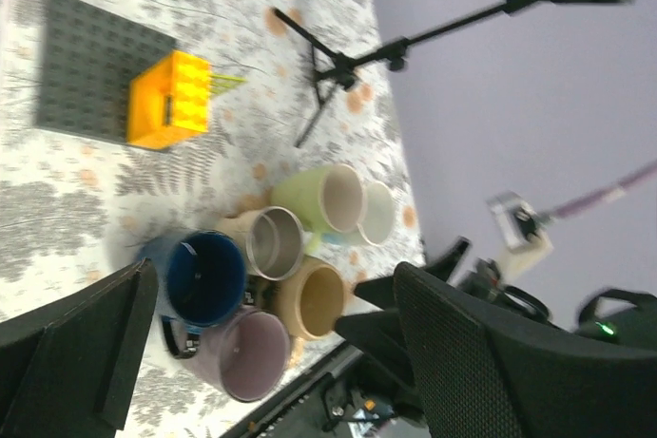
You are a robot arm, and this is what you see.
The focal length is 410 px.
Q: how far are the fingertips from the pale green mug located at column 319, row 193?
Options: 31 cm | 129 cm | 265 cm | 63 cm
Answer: 31 cm
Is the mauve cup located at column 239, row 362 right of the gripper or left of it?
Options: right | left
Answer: left
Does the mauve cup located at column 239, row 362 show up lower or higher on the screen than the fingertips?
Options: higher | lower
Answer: lower
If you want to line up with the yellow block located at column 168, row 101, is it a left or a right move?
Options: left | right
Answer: left
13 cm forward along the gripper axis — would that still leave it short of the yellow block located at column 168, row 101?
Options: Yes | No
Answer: Yes
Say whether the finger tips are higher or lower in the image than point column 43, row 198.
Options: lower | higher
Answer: lower
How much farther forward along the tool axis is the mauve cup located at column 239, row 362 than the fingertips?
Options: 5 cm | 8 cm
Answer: 8 cm
